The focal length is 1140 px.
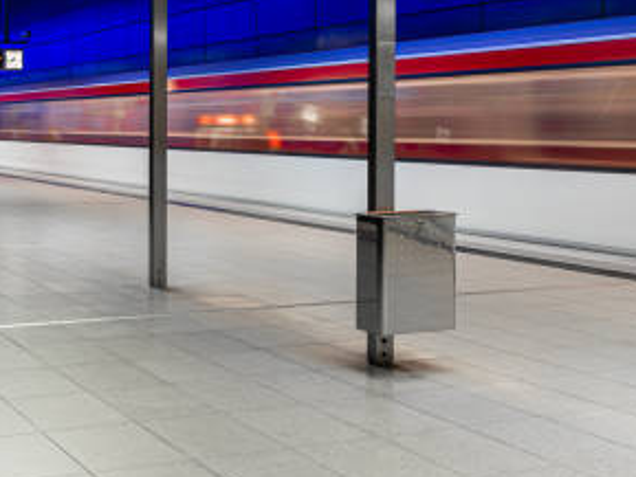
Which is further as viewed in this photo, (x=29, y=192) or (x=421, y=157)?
(x=29, y=192)

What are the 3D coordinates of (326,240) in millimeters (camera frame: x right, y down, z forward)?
(93, 23, 12909)

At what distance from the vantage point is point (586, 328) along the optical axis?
7.63 metres

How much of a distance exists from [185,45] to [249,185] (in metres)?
4.37

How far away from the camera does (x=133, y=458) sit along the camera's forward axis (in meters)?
4.48

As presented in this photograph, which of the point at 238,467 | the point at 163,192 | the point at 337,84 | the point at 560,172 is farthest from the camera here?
the point at 337,84

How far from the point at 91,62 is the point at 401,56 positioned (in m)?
13.0

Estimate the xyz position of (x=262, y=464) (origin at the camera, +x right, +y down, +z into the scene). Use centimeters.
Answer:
(-21, 87, 443)

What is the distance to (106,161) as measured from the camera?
23.9 metres

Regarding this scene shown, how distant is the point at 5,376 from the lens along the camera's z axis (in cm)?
583

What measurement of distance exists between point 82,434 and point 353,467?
1181 millimetres

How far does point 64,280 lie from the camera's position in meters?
9.42

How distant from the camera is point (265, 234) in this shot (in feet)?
44.4

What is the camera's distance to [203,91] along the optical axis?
63.2 ft

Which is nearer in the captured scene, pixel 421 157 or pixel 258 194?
pixel 421 157

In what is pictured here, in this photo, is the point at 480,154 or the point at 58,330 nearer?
the point at 58,330

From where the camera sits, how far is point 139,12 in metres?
22.6

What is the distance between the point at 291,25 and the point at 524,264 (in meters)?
7.71

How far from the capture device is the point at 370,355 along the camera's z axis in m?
6.34

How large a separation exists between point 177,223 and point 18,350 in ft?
27.9

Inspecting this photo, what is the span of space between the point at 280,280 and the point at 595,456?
5197 millimetres

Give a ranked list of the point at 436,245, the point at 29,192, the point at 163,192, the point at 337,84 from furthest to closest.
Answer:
the point at 29,192 → the point at 337,84 → the point at 163,192 → the point at 436,245

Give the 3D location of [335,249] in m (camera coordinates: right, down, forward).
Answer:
(0.18, 0.11, 12.10)
